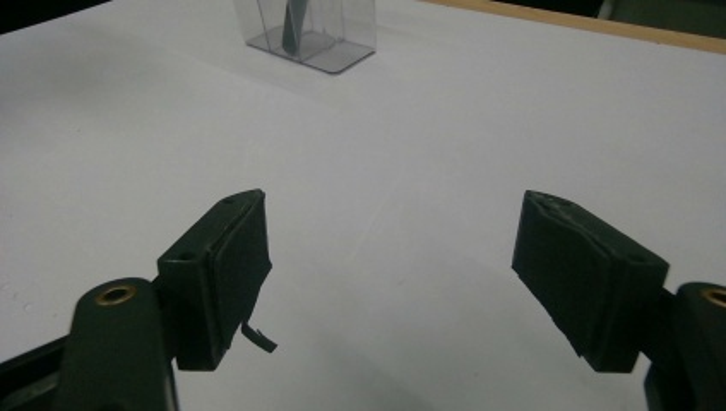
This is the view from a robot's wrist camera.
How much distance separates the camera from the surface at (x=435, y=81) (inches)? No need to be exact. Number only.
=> 12
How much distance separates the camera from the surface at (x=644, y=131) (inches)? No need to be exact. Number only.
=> 9
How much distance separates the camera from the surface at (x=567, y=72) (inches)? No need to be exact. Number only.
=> 11
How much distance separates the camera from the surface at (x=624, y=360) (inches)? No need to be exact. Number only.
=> 3
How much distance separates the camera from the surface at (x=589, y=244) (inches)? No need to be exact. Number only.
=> 3
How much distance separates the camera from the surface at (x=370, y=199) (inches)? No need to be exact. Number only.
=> 8
